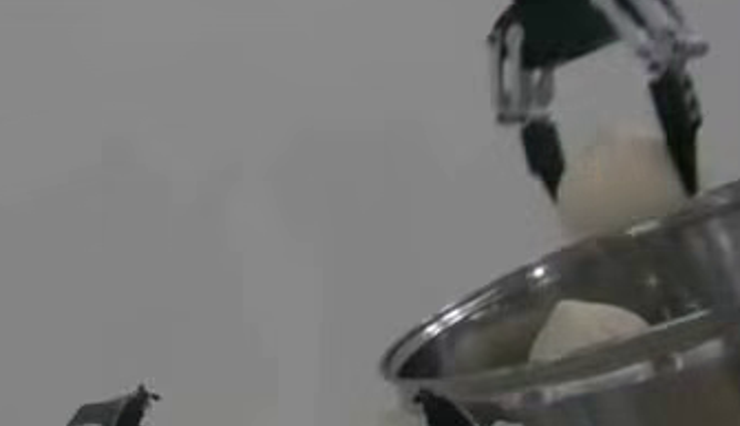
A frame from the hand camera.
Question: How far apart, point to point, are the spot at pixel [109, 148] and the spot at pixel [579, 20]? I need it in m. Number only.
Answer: 0.407

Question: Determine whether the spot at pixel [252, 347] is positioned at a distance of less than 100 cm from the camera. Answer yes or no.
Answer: Yes.

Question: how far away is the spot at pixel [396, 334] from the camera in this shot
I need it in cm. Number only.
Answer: 69.3

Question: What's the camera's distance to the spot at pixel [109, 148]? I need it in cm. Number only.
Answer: 62.0

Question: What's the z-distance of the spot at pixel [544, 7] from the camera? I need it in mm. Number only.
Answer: 400

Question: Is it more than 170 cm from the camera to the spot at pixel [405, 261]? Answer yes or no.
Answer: No.

